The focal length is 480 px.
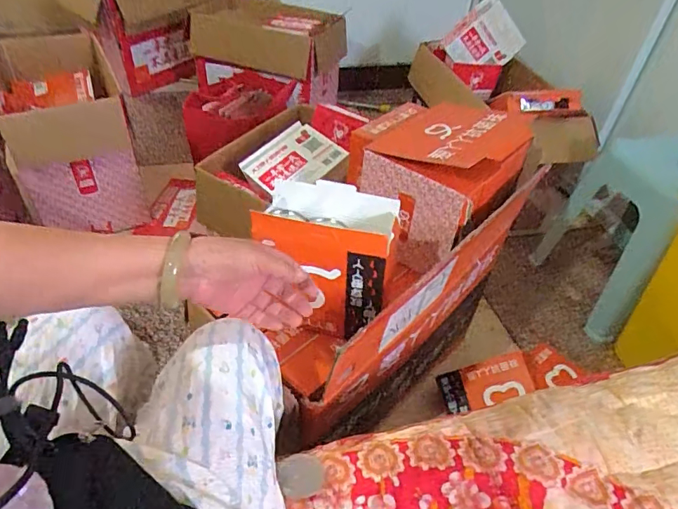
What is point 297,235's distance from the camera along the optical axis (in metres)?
0.657

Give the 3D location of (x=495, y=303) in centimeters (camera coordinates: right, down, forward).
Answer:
(45.0, 14.1, 140.5)

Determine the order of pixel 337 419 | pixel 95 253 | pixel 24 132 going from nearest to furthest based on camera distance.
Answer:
pixel 95 253 < pixel 337 419 < pixel 24 132

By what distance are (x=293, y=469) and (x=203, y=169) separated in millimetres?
727

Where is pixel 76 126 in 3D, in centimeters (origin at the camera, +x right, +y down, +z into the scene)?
(-61.5, -29.9, 111.0)

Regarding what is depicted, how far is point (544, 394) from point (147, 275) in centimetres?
55.4

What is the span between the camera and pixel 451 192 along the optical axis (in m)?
0.786

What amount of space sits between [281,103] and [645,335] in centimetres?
122.8

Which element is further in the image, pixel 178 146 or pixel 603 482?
pixel 178 146

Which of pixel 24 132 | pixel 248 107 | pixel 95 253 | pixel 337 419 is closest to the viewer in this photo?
pixel 95 253

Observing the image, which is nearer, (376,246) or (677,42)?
(376,246)

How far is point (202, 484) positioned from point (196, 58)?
144.8 centimetres

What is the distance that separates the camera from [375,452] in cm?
59.2

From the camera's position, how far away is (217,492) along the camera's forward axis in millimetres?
439

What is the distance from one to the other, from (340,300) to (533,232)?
109.1 cm

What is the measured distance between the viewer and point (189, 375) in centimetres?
54.3

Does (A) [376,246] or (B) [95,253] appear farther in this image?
(A) [376,246]

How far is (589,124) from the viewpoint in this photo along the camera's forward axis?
1.367 m

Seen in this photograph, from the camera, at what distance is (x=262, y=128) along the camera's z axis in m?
1.261

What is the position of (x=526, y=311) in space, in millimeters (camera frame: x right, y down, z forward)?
(540, 164, 1407)

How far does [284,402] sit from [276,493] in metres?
0.194

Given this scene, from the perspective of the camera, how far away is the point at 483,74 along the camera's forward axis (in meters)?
1.633

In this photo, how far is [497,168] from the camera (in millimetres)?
836
